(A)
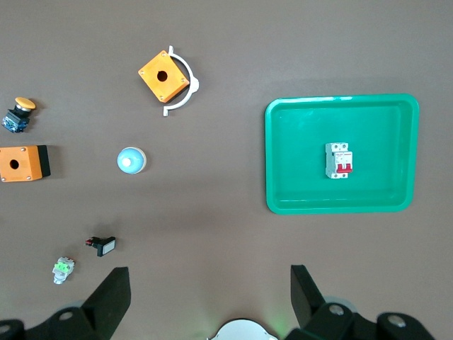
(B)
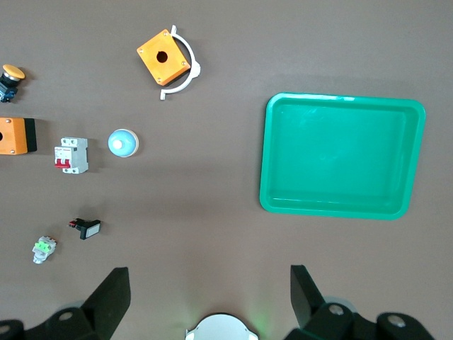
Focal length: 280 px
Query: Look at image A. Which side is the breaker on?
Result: right
